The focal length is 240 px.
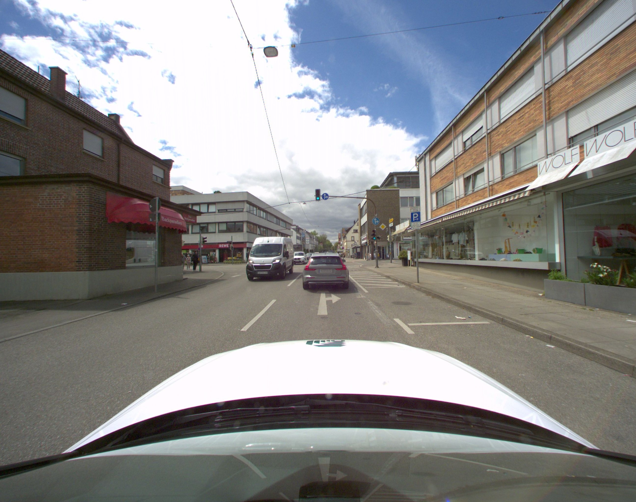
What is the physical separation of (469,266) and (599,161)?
653 centimetres

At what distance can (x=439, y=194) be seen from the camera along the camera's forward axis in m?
19.3

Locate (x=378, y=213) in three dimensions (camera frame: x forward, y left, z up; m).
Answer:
(36.88, -8.74, 5.48)

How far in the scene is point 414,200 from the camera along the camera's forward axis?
37.0 m

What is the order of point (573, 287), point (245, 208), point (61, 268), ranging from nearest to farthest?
point (573, 287) → point (61, 268) → point (245, 208)

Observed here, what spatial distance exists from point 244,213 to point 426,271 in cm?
3439

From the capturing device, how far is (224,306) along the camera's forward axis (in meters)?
7.00

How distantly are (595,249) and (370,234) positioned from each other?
101 ft

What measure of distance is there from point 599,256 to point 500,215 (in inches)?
161

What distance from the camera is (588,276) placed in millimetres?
5405

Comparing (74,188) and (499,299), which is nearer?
(499,299)

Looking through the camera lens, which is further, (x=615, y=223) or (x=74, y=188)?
(x=74, y=188)

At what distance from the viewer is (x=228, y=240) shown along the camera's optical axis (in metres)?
41.7

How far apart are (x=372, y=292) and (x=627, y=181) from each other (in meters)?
7.11

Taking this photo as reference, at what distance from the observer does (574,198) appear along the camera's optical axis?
20.7ft

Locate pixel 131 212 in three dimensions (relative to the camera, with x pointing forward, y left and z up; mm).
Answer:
(9040, 7256, 1381)

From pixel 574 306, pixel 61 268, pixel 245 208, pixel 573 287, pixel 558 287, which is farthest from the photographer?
pixel 245 208

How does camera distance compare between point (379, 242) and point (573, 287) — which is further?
point (379, 242)

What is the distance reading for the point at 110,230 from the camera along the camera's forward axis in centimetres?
894

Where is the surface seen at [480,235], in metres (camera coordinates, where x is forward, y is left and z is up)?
(10.73, -7.10, 0.61)

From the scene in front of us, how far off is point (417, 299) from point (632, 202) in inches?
246

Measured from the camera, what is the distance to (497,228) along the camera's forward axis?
34.4 ft

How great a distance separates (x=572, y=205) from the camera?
6.33 meters
